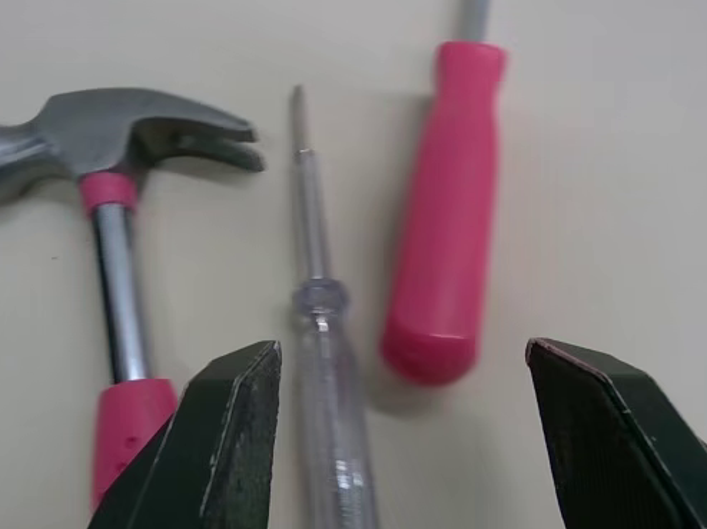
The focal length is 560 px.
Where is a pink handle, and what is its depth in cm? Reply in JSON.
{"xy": [430, 343], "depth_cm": 11.0}
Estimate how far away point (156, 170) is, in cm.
14.0
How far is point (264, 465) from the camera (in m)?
0.089
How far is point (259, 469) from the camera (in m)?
0.084
